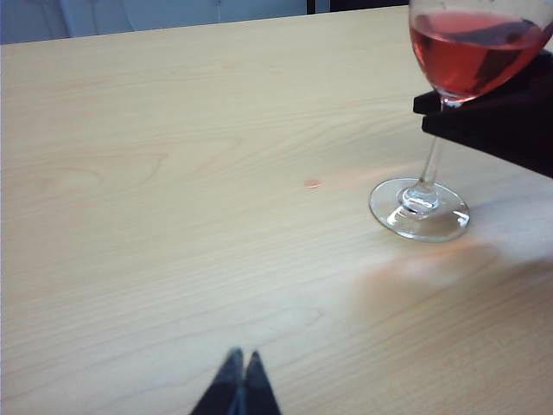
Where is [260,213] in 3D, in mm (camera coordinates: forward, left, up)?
(300, 18, -3)

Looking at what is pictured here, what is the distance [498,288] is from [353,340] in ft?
0.339

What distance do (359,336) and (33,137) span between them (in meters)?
0.352

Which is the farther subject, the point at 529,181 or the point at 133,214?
the point at 529,181

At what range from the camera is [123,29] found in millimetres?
1771

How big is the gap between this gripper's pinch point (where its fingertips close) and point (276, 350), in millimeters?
125

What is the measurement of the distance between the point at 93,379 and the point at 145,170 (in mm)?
186

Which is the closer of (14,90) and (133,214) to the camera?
(133,214)

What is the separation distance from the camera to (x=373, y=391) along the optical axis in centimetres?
19.8

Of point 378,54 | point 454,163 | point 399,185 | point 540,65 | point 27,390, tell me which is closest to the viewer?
point 27,390

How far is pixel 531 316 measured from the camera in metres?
0.233

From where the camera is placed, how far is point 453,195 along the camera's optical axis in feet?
1.046

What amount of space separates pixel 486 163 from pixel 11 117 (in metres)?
0.473

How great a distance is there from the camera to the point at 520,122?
20.4cm

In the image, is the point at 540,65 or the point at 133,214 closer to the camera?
the point at 540,65

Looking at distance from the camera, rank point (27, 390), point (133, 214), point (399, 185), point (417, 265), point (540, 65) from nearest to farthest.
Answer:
point (27, 390) < point (540, 65) < point (417, 265) < point (133, 214) < point (399, 185)

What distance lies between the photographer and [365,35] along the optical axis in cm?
63.5

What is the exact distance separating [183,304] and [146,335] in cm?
2.6

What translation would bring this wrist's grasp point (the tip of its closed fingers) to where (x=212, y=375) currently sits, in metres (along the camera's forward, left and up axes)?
(0.108, 0.028, -0.048)

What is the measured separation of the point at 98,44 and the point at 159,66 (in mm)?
135

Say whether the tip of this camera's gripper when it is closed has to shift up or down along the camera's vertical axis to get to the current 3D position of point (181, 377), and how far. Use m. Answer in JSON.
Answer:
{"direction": "down", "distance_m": 0.049}

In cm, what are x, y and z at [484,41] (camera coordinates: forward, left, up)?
(18.7, -9.5, 7.9)

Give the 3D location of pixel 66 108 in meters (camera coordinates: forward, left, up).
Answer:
(0.425, 0.234, 0.108)

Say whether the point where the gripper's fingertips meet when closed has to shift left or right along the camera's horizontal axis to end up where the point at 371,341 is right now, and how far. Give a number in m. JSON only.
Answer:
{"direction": "right", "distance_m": 0.058}

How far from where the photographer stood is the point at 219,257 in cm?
26.5

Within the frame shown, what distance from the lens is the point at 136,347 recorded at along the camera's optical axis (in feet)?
0.704

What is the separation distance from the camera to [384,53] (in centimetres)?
57.5
